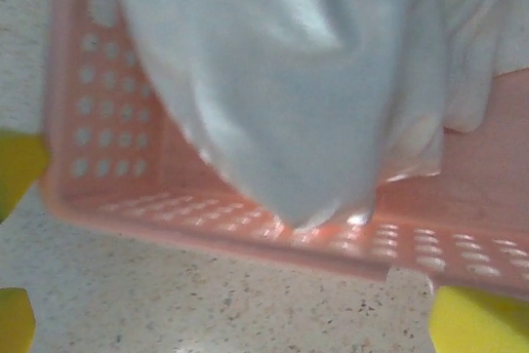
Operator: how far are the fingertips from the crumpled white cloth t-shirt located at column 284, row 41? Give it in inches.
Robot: Approximately 3.7 inches
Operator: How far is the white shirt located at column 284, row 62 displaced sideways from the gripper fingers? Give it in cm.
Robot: 2.0 centimetres to the right
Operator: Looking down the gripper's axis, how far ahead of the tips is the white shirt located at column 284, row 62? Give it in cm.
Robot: Approximately 7.8 centimetres
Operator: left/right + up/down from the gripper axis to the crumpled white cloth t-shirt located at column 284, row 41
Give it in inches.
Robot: 0.8 inches to the right, 1.8 inches up
